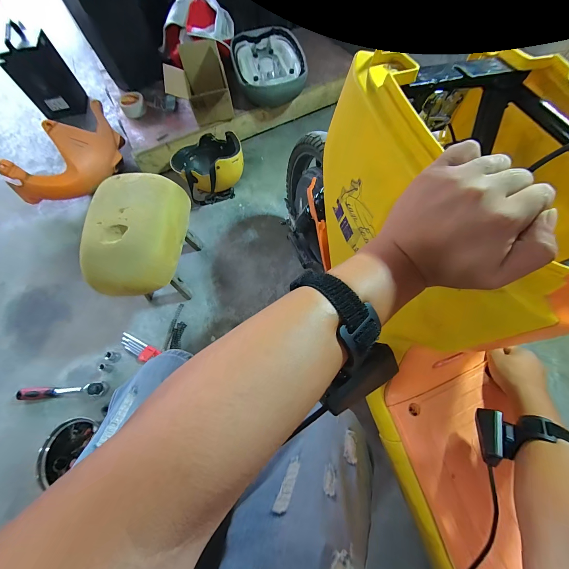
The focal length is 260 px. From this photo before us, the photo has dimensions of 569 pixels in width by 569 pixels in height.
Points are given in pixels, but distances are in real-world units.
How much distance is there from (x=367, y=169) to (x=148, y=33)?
1.32 meters

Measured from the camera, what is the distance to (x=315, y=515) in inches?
14.35

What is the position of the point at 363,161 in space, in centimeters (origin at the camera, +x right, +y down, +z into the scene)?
(9.0, -14.0, 29.5)

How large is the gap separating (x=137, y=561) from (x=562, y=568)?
1.171 ft

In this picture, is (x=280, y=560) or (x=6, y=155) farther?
(x=6, y=155)

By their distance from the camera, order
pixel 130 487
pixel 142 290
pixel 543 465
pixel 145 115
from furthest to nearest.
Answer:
pixel 145 115
pixel 142 290
pixel 543 465
pixel 130 487

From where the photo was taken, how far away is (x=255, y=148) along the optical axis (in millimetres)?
1137

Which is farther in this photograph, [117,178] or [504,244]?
[117,178]

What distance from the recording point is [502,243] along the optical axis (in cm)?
18.0

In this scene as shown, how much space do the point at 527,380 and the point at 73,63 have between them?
235.7cm

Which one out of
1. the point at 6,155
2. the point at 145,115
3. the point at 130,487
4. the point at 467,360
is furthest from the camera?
the point at 6,155

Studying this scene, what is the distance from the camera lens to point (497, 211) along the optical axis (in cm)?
17.4

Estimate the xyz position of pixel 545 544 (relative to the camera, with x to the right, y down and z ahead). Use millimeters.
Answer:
(248, 247, 248)

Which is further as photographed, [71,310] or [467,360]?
[71,310]

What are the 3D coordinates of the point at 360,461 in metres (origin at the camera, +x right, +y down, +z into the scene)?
(0.132, 0.308, 0.455)

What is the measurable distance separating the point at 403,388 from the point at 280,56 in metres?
1.29

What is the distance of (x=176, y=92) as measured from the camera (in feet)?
3.14

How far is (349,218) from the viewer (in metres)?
0.35

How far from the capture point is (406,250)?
0.21 meters

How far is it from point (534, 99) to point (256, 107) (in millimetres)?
966

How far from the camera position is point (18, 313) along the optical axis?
842 millimetres

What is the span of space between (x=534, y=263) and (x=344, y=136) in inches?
9.62

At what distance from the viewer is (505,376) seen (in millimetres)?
436
